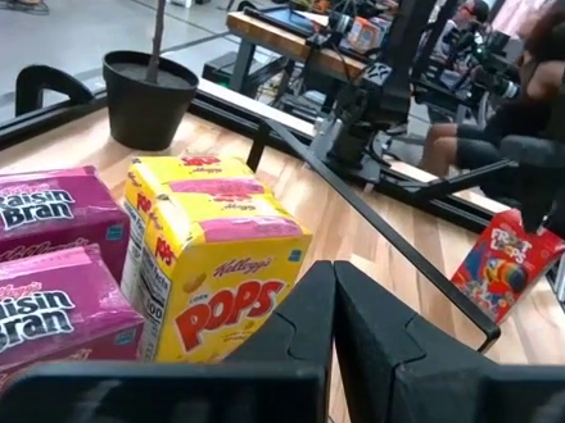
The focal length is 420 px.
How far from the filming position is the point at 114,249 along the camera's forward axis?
196 mm

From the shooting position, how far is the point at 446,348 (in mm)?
62

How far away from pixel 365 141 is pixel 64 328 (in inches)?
23.54

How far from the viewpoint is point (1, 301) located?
131 millimetres

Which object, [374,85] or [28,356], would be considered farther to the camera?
[374,85]

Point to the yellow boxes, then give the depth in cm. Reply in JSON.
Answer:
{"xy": [221, 263], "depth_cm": 19.7}

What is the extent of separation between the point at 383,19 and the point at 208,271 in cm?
188.3

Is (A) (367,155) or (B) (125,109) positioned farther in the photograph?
(A) (367,155)

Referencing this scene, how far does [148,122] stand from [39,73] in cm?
17.6

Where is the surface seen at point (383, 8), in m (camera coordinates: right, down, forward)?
(0.445, -0.896, 1.801)

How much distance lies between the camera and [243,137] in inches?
28.72

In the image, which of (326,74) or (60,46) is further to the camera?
(60,46)

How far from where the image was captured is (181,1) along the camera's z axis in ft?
17.53

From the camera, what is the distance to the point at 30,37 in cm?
309.7

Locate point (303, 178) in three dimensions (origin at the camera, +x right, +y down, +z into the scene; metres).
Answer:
(0.035, -0.053, 0.674)

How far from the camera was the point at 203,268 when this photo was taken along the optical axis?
191 mm

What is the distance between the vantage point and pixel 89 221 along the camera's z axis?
17.9 cm

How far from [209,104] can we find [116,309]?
663 millimetres
